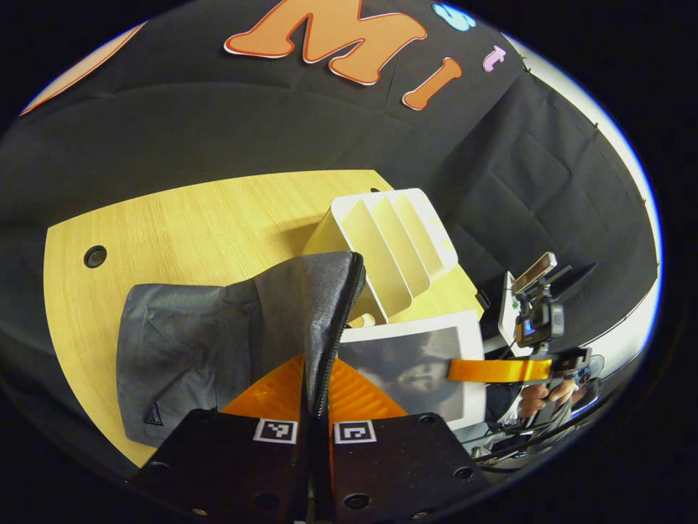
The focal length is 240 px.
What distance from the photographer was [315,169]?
2.359 feet

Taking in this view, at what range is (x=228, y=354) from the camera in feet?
0.916

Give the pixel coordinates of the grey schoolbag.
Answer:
(211, 342)

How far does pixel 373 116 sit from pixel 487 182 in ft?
2.533

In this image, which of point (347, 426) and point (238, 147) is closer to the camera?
point (347, 426)

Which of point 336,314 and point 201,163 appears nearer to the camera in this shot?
point 336,314

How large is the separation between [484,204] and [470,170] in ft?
0.689

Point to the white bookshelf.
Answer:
(389, 244)

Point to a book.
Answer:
(410, 368)

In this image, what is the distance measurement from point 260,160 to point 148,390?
62.1 centimetres

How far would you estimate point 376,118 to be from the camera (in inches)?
23.20

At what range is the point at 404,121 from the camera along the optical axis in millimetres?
662

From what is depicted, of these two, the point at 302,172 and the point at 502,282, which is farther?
the point at 502,282

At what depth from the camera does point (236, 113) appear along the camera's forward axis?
33.7cm

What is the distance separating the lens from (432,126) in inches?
30.64

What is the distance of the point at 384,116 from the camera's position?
1.937 ft

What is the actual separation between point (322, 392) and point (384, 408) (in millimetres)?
29

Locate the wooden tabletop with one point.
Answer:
(188, 218)

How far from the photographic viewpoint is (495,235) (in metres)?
1.121

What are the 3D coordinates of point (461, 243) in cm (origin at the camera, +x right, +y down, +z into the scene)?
(66.5, -12.3, 125.6)

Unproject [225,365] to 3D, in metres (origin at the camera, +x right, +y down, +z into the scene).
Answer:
(-0.172, 0.172, 0.270)
